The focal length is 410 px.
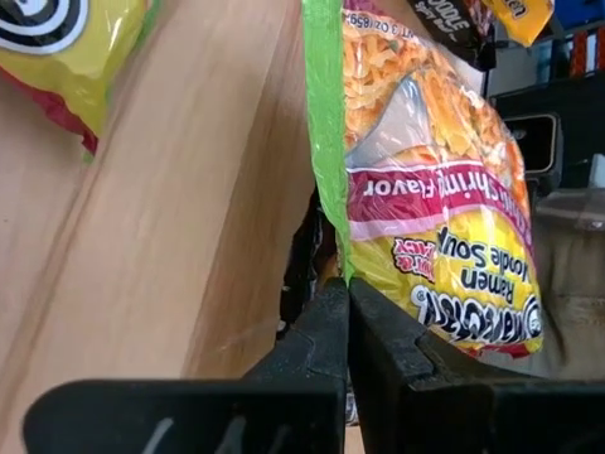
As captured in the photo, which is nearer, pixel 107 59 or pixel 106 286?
pixel 107 59

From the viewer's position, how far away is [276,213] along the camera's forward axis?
6.10 inches

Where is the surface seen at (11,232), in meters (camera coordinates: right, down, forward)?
(-0.068, 0.001, 0.095)

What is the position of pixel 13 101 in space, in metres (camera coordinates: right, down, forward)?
(-0.068, -0.029, 0.096)

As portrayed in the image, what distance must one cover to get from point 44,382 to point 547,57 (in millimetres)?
3103

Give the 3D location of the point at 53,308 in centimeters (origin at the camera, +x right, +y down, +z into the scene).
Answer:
(-6.1, 2.0, 10.0)

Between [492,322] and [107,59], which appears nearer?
[107,59]

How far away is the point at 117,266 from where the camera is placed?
0.367 ft

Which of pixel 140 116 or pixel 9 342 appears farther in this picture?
pixel 140 116

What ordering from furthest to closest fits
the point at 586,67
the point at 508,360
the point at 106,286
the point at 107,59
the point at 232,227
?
1. the point at 586,67
2. the point at 508,360
3. the point at 232,227
4. the point at 106,286
5. the point at 107,59

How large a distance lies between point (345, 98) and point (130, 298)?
0.282 feet

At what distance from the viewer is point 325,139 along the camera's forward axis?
0.120 m

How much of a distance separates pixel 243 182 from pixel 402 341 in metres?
0.091

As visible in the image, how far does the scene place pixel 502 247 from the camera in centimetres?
14.8

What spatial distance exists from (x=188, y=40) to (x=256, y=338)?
10.2cm

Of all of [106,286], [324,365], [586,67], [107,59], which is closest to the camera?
[324,365]

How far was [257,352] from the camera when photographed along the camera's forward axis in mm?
146

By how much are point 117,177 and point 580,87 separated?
255.9 centimetres

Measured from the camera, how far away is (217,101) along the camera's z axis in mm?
137

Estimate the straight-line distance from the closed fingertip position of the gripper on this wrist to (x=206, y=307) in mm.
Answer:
48

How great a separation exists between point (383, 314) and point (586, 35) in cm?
309.3

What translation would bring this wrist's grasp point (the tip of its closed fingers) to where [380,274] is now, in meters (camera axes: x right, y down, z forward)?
(0.011, -0.006, 0.008)

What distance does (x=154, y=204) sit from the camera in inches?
4.73

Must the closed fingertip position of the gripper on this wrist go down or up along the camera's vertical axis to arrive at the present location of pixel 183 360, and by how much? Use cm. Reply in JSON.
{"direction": "down", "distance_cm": 2.1}

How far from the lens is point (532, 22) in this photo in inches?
8.35

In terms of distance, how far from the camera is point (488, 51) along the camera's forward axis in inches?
9.38

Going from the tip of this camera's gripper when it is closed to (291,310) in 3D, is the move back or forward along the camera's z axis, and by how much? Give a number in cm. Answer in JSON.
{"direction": "forward", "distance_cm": 2.0}
